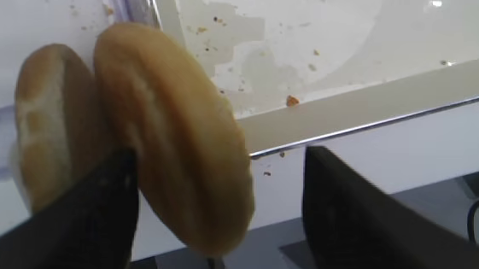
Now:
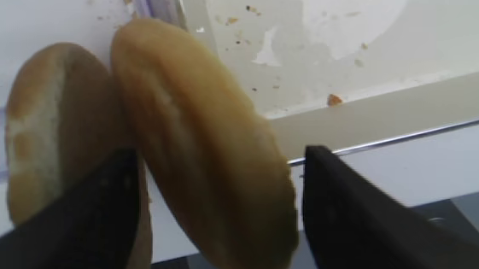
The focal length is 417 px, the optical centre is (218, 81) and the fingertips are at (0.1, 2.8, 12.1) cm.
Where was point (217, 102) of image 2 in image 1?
[187, 81]
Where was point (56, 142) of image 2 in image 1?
[63, 119]
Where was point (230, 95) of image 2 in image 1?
[197, 76]
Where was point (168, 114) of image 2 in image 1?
[144, 98]
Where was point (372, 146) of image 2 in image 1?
[324, 138]
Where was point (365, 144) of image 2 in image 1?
[318, 137]
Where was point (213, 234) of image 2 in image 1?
[182, 207]
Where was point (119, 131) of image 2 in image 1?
[102, 131]
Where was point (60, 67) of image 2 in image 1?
[59, 60]
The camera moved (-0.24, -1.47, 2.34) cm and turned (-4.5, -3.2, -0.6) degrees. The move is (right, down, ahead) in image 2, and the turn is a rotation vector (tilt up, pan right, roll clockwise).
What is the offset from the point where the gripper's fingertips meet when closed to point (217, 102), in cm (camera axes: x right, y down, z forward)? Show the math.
In image 1: (187, 81)
Lens distortion: small
Without the rotation = (187, 81) rotated by (4.5, 3.2, 0.6) degrees = (210, 48)
Disparity in y = 48 − 102 = -54 px
Pixels from centre = 48 − 81 = -33 px
Depth = (focal length × move down − pixels from centre × move ahead) / disparity = (417 × (-1.47) − (-33) × 2.34) / (-54) = (-612.99 − (-77.22)) / (-54) = -535.77 / (-54) = 9.9 cm
Right of the camera = (x − centre x) × depth / focal length = (217 − 218) × 9.9 / 417 = 0.0 cm
Down from the camera = (y − centre y) × depth / focal length = (102 − 81) × 9.9 / 417 = 0.5 cm
From the fingertips = (right, down, depth) − fingertips = (0.0, 0.5, 9.9) − (0.1, 2.8, 12.1) = (-0.1, -2.3, -2.2) cm
Between the fingers? no
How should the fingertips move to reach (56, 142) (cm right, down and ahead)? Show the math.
In image 1: (63, 119)
Lens distortion: small
Without the rotation = (63, 119) rotated by (4.5, 3.2, 0.6) degrees = (89, 84)
Disparity in y = 84 − 142 = -58 px
Pixels from centre = 84 − 81 = 3 px
Depth = (focal length × move down − pixels from centre × move ahead) / disparity = (417 × (-1.47) − 3 × 2.34) / (-58) = (-612.99 − 7.02) / (-58) = -620.01 / (-58) = 10.7 cm
Right of the camera = (x − centre x) × depth / focal length = (56 − 218) × 10.7 / 417 = -4.2 cm
Down from the camera = (y − centre y) × depth / focal length = (142 − 81) × 10.7 / 417 = 1.6 cm
From the fingertips = (right, down, depth) − fingertips = (-4.2, 1.6, 10.7) − (0.1, 2.8, 12.1) = (-4.3, -1.2, -1.4) cm
Between the fingers? maybe
